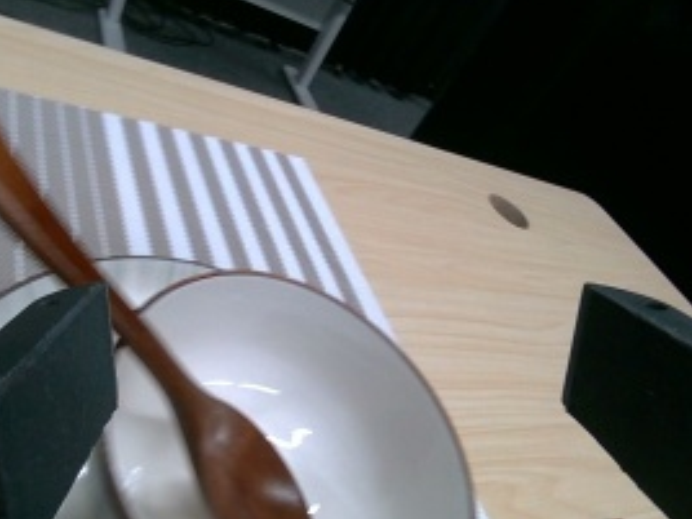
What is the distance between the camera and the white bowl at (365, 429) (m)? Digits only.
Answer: 0.201
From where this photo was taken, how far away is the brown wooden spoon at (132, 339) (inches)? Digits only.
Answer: 5.5
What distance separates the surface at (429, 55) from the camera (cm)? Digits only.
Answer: 273.1
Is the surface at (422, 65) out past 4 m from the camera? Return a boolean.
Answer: False
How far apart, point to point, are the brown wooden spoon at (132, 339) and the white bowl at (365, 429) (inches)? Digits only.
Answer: 3.8
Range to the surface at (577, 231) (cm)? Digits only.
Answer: 64.7
